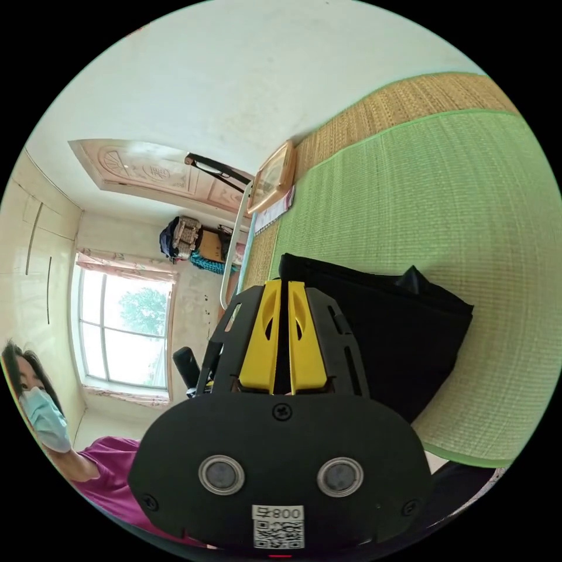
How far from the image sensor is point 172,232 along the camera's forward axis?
2.301m

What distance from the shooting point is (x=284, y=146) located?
33.10 inches

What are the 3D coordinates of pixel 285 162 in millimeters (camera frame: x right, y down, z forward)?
(13, -710, 792)

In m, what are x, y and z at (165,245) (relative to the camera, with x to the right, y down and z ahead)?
(-1.983, -0.690, 2.312)

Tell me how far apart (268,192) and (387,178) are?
69.4 cm

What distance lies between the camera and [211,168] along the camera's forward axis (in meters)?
1.212

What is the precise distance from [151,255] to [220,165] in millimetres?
2917

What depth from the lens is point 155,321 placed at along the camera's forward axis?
326.6 centimetres

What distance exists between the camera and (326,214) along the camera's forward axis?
1.957 feet

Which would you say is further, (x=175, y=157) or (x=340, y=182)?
(x=175, y=157)

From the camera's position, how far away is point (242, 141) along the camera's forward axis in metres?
0.914

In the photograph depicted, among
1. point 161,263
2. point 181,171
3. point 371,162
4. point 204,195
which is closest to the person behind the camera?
point 371,162

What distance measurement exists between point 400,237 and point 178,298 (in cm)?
410.4

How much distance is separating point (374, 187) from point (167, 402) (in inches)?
215.85

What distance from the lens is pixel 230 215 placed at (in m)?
2.518

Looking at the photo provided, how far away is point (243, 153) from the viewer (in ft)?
3.424

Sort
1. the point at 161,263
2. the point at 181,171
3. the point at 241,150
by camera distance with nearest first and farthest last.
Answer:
the point at 241,150 < the point at 181,171 < the point at 161,263

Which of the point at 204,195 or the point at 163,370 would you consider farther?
the point at 163,370

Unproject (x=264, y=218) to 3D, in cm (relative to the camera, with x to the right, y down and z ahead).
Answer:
(-12.7, -44.9, 102.7)

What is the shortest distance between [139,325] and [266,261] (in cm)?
419.1

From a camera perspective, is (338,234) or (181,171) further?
(181,171)

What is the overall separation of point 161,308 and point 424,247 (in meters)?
4.479

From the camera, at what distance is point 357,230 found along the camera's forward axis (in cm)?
47.0
